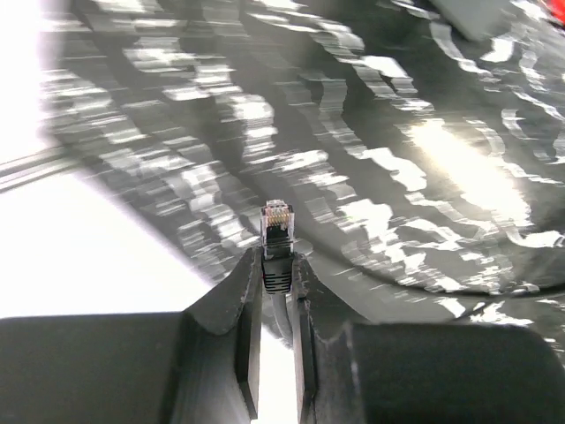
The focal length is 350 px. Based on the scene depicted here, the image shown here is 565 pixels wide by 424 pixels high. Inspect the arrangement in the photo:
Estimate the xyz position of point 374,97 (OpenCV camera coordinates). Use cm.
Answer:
(7.7, -9.9, 28.9)

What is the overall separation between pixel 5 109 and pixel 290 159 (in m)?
0.363

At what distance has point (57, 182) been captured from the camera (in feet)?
1.647

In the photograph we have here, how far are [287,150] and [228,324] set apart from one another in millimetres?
289

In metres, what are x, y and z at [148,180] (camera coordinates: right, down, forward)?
(-0.176, -0.045, 0.448)

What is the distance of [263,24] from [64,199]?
38.2 centimetres

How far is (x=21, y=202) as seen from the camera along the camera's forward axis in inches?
18.02

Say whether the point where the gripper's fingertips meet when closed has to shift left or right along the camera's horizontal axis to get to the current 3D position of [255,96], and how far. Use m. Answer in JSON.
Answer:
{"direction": "left", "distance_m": 0.026}

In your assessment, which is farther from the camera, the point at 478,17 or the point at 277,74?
the point at 277,74

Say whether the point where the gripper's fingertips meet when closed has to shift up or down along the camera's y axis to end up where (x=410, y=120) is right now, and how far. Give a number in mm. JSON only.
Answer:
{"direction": "up", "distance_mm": 98}

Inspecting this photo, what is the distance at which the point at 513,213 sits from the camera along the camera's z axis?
28.2cm

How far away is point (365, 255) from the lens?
358 mm

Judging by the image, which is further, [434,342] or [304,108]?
[304,108]

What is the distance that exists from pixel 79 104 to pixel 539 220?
52.2cm

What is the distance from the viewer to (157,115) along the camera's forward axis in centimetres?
39.5

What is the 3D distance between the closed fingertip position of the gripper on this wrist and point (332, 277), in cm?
25.1

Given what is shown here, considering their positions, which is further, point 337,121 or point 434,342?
point 337,121

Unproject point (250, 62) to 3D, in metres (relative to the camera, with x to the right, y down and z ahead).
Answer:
(-0.032, -0.144, 0.322)

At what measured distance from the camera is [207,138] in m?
0.380

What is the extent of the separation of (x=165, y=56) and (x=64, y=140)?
23.8 centimetres

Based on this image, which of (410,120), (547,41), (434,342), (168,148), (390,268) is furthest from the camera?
(168,148)

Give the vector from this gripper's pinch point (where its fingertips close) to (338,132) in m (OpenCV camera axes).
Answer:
(0.052, -0.095, 0.165)

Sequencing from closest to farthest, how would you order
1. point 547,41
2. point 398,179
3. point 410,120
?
point 547,41 → point 410,120 → point 398,179

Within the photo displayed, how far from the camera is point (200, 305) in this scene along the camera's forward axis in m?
0.086

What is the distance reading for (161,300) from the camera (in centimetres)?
46.9

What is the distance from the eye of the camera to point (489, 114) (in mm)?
260

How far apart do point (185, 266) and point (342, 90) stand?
1.069ft
